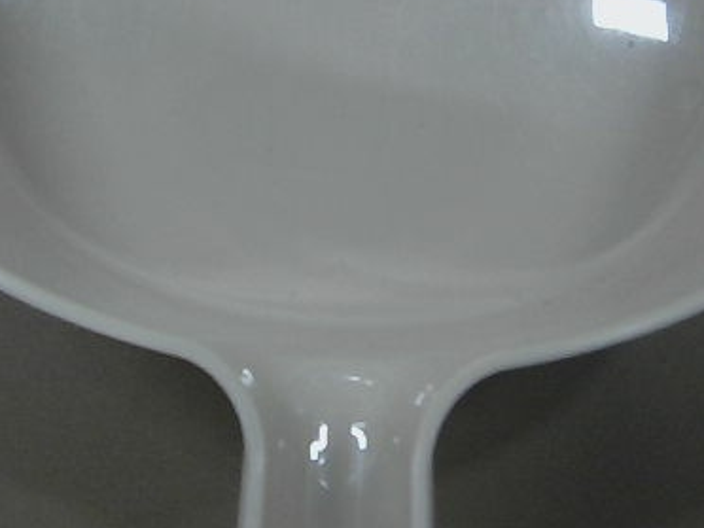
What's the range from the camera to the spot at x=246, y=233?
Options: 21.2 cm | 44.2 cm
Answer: 21.2 cm
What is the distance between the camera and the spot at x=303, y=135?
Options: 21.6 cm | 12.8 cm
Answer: 21.6 cm
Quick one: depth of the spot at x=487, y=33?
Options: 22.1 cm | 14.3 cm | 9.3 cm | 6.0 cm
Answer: 22.1 cm
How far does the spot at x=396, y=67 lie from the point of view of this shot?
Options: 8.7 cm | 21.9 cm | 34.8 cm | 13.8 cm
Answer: 21.9 cm
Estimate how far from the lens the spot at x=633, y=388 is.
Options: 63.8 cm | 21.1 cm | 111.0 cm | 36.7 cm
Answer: 21.1 cm
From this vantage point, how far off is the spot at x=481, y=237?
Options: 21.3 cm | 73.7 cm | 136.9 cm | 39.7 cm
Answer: 21.3 cm
